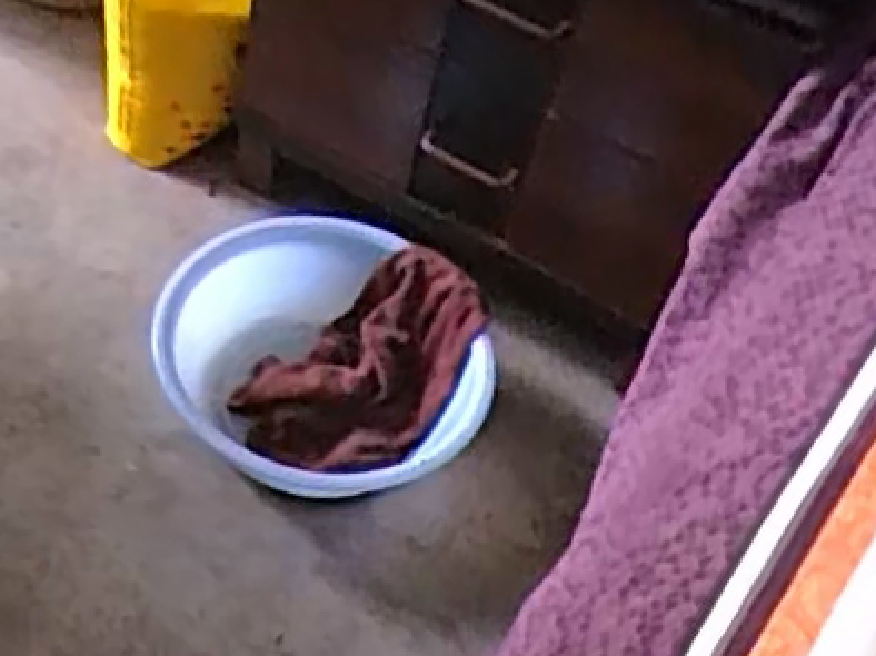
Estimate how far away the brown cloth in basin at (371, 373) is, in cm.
140.8
